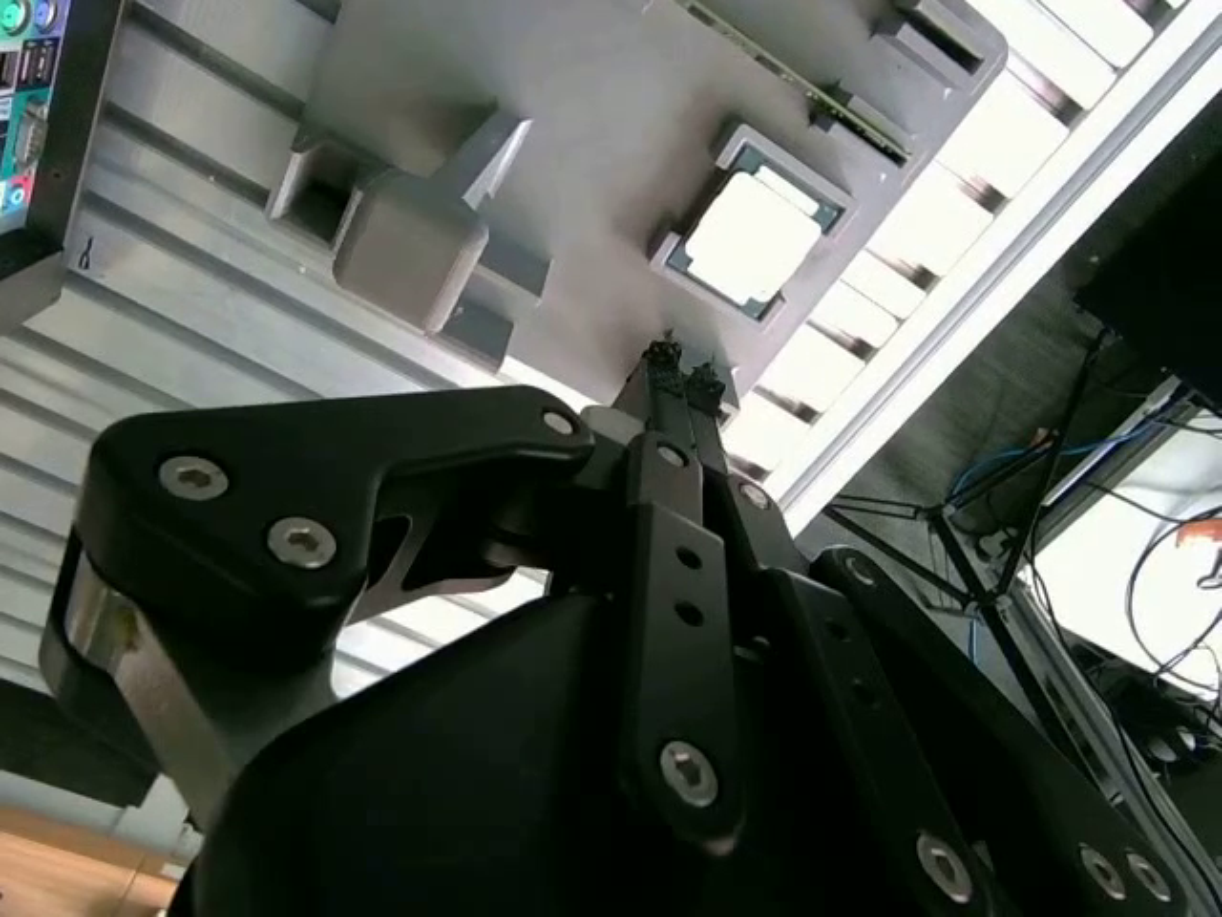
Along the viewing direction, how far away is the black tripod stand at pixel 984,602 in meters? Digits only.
1.094
